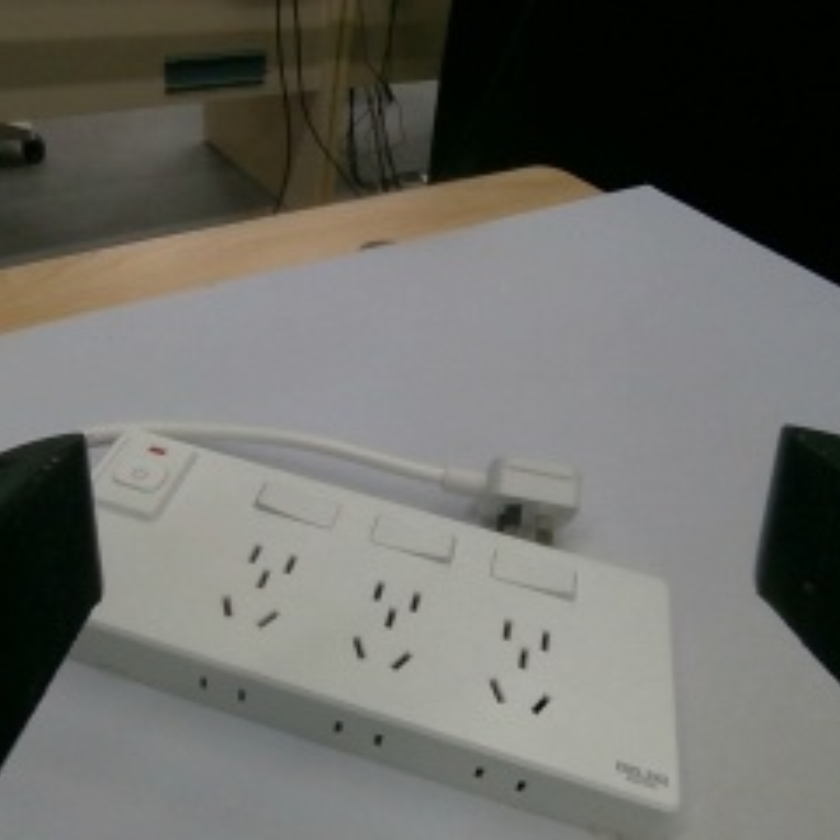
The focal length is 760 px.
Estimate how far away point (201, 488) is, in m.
0.280
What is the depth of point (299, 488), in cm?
28.5
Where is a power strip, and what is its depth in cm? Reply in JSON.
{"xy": [442, 645], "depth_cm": 24.2}
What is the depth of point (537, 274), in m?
0.485
